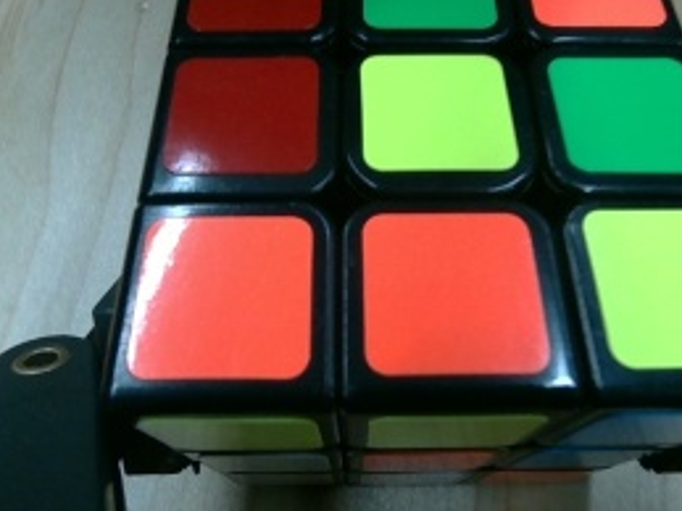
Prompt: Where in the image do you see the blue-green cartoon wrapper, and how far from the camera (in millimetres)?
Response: I can't find the blue-green cartoon wrapper in this picture.

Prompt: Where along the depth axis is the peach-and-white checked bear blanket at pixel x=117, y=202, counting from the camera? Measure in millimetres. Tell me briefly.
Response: I can't see the peach-and-white checked bear blanket here.

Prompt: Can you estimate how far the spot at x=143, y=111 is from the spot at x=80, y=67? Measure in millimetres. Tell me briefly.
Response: About 22 millimeters, straight-line.

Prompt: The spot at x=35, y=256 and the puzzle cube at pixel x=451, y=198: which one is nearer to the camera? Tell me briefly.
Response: Pretty sure it's the puzzle cube at pixel x=451, y=198.

